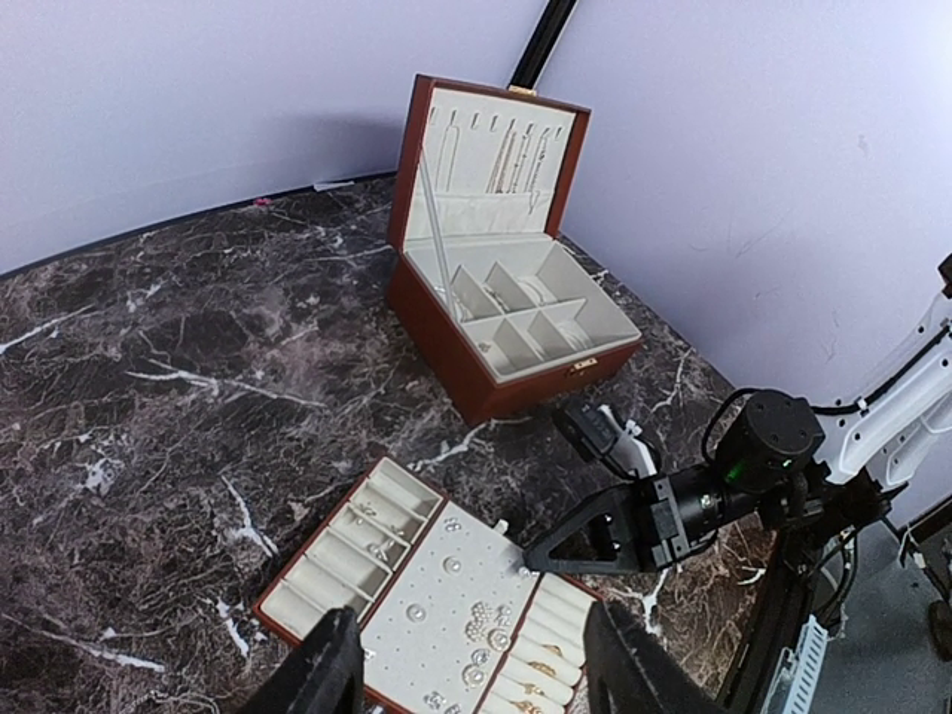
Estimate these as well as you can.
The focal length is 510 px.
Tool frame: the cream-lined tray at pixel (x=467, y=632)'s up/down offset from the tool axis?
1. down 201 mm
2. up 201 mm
1. down 201 mm
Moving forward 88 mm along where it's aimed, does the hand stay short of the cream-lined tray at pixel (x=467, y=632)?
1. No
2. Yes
2. Yes
